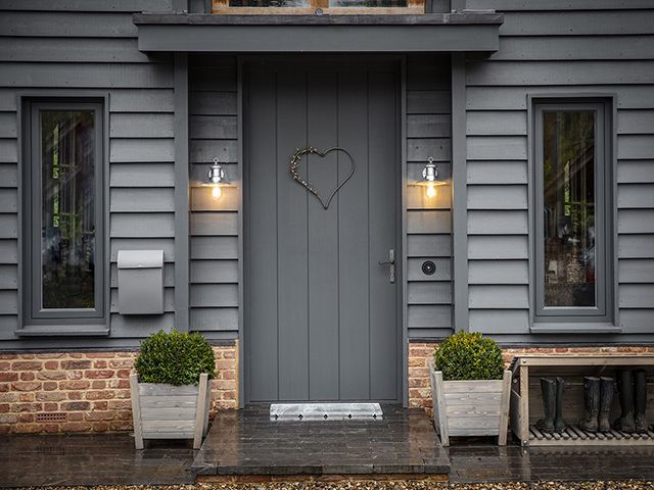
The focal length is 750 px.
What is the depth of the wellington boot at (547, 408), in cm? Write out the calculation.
Opposite edges: (547, 377), (545, 433)
Actual size ≈ 37.9 cm
Size in the image = √((547 - 545)² + (433 - 377)²) = 56 px
Depth = focal length · actual size / size in the image = 750 · 37.9 / 56 = 507.6 cm
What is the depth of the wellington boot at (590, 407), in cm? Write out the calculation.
Opposite edges: (592, 376), (589, 432)
Actual size ≈ 38.3 cm
Size in the image = √((592 - 589)² + (432 - 376)²) = 56 px
Depth = focal length · actual size / size in the image = 750 · 38.3 / 56 = 512.9 cm
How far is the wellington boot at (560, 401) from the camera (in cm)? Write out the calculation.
Opposite edges: (560, 376), (560, 432)
Actual size ≈ 38.1 cm
Size in the image = 432 - 376 = 56 px
Depth = focal length · actual size / size in the image = 750 · 38.1 / 56 = 510.3 cm
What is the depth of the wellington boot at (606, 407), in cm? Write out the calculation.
Opposite edges: (607, 376), (605, 432)
Actual size ≈ 38.1 cm
Size in the image = √((607 - 605)² + (432 - 376)²) = 56 px
Depth = focal length · actual size / size in the image = 750 · 38.1 / 56 = 510.3 cm
